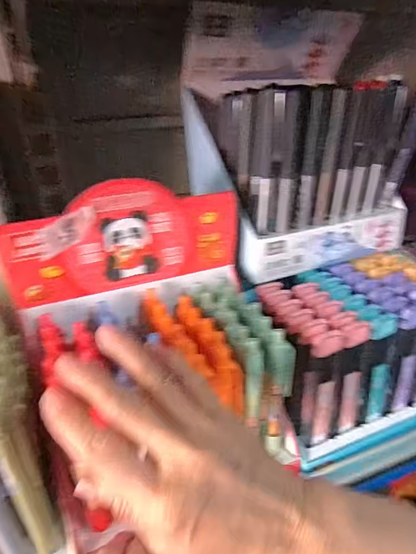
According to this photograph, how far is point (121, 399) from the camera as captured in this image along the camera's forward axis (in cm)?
17.7

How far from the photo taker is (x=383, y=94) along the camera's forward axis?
0.307m

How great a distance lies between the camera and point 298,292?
1.016ft

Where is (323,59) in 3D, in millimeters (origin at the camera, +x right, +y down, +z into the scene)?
(111, -204, 398)

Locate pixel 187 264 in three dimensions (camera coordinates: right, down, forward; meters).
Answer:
(-0.015, -0.008, 0.305)

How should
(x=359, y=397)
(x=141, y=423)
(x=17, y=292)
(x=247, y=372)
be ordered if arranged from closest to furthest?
(x=141, y=423), (x=247, y=372), (x=17, y=292), (x=359, y=397)

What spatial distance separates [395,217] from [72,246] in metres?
0.279

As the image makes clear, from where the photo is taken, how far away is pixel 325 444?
287mm

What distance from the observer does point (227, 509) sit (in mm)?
157

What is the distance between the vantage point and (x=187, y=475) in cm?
15.7

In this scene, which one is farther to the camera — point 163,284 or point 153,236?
point 163,284

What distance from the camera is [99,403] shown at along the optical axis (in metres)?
0.177

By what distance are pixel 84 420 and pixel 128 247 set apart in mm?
135

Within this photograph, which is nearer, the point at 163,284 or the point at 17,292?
the point at 17,292

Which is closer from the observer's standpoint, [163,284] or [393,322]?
[393,322]

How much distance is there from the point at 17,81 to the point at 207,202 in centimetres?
18.1

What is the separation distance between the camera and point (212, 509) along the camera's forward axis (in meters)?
0.154

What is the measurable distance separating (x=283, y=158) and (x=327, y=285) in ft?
0.344

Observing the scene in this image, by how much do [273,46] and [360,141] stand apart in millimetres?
129

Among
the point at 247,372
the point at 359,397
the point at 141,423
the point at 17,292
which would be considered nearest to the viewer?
the point at 141,423

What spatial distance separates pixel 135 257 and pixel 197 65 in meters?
0.187

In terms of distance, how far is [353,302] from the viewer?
11.65 inches

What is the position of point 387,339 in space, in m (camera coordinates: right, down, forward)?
(0.133, 0.047, 0.280)
